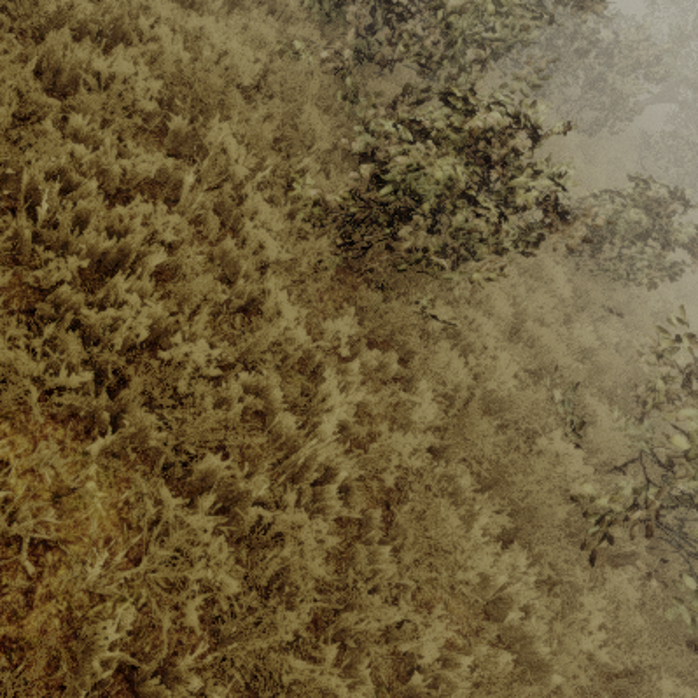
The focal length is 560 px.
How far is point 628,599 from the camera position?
5.78m

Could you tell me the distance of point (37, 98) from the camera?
12.9 feet

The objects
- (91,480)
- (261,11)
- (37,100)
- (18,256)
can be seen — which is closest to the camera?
(91,480)

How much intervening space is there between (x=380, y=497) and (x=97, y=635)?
7.53ft

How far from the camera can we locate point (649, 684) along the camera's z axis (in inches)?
208

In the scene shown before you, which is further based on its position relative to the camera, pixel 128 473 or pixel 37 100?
pixel 37 100

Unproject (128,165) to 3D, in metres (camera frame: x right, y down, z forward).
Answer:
(-1.69, -1.43, 4.14)

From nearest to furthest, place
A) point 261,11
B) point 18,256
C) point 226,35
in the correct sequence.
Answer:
1. point 18,256
2. point 226,35
3. point 261,11

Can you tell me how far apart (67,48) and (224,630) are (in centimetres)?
454

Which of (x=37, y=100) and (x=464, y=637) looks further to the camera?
(x=464, y=637)

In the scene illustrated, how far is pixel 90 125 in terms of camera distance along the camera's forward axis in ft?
13.6

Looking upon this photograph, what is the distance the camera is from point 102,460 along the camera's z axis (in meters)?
3.37

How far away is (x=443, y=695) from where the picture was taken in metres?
3.91

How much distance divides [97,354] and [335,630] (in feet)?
7.28

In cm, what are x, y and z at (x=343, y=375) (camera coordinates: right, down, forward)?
(-4, 19, 478)

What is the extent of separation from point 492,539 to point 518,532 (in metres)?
0.56

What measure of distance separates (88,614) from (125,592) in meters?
0.26

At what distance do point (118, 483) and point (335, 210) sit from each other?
3435 mm

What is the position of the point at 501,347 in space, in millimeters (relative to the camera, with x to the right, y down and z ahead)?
(1695, -61, 6272)

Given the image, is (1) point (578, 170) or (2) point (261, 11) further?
(1) point (578, 170)

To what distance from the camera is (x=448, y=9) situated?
5338 mm

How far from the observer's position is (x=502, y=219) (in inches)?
188

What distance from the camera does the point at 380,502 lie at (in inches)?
182
